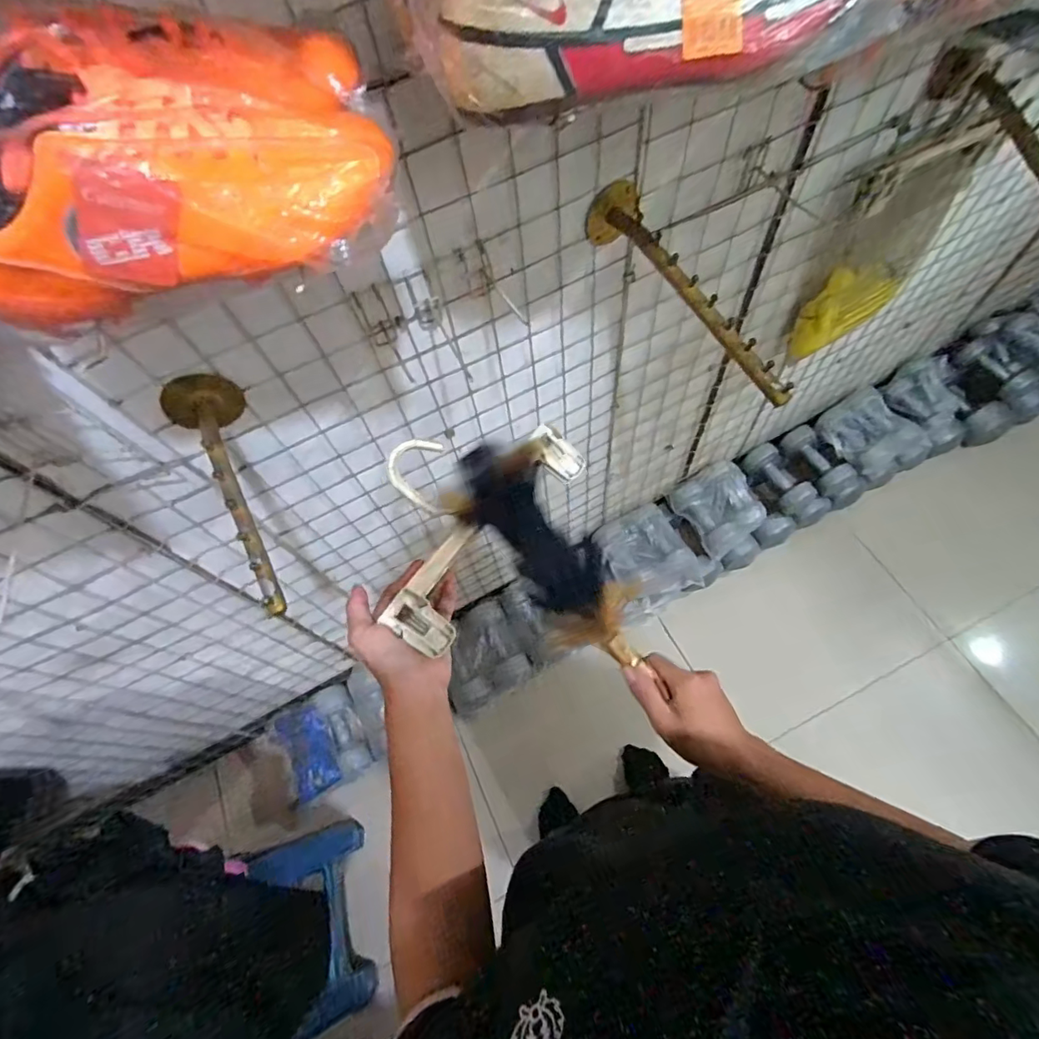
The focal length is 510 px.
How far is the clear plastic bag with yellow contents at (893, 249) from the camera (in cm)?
85.1
